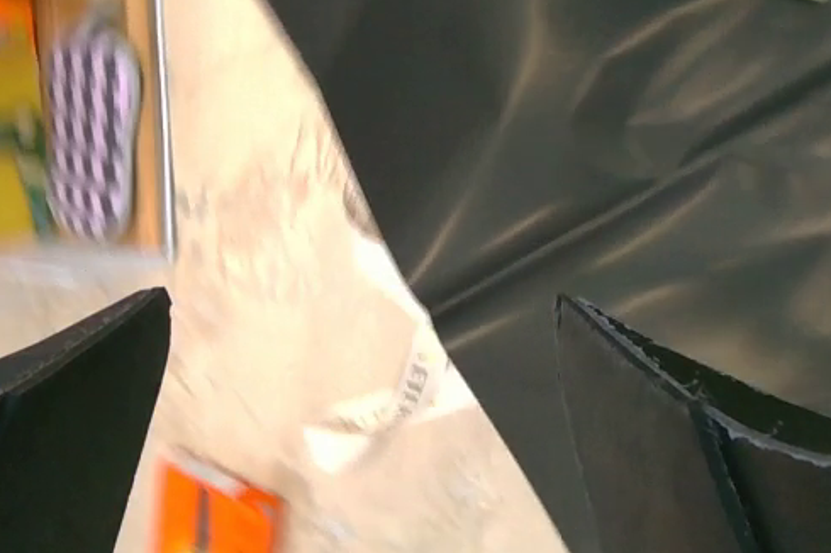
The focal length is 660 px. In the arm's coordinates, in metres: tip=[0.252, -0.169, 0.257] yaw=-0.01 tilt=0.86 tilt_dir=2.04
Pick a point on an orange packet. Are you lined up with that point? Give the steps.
Orange packet: at (217, 521)
Where the gripper would land if it went straight down: (582, 201)
Gap right in the picture ~ -0.248 m
Gap up in the picture ~ -0.248 m
Picture right, in the arm's axes = (cos(yaw), sin(yaw)) = (cos(-0.01), sin(-0.01)) = (1.000, -0.010)
Picture up, in the arm's axes = (-sin(yaw), cos(yaw)) = (0.010, 1.000)
Move = gap right * picture right + gap up * picture up = -0.248 * (1.000, -0.010) + (-0.248) * (0.010, 1.000) = (-0.250, -0.246) m
Target = tip + move = (0.252, -0.169) + (-0.250, -0.246) = (0.002, -0.415) m
Distance to move = sqrt((-0.250)**2 + (-0.246)**2) = 0.351 m
Lined up (within 0.02 m)? 0.351 >= 0.02, so no
